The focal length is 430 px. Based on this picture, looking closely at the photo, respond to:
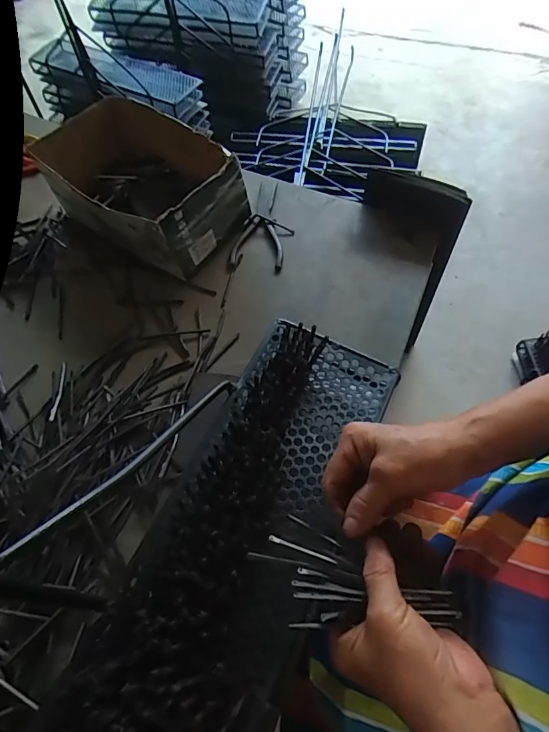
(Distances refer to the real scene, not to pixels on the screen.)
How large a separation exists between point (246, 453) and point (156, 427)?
0.175 meters

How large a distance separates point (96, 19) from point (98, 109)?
135.6 centimetres

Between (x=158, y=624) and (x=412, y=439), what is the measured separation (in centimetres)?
22.6

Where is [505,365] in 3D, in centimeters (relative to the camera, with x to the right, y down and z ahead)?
(64.2, -0.3, 118.6)

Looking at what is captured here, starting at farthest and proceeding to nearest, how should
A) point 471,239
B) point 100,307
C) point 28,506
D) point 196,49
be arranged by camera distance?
point 196,49 > point 471,239 > point 100,307 > point 28,506

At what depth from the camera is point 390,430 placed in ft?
1.062

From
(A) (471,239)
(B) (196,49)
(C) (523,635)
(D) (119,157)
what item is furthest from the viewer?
(B) (196,49)

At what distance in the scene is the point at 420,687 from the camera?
242 millimetres

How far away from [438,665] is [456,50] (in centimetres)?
274.7

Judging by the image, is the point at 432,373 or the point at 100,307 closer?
the point at 100,307

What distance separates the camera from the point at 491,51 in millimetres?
2121

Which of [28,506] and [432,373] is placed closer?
[28,506]

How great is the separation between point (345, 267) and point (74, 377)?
405mm

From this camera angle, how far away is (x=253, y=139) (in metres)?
1.501

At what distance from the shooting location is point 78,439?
0.499m

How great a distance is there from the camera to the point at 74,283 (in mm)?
647

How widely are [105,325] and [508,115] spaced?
6.626ft

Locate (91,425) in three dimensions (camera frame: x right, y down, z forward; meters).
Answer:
(-0.216, 0.070, 0.504)

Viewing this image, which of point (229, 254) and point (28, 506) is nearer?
point (28, 506)

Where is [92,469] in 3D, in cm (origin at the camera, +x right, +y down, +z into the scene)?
(-20.0, 11.3, 46.7)

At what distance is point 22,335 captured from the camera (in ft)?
1.980

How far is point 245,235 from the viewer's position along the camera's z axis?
668mm

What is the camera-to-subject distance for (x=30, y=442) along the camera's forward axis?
50.4 cm
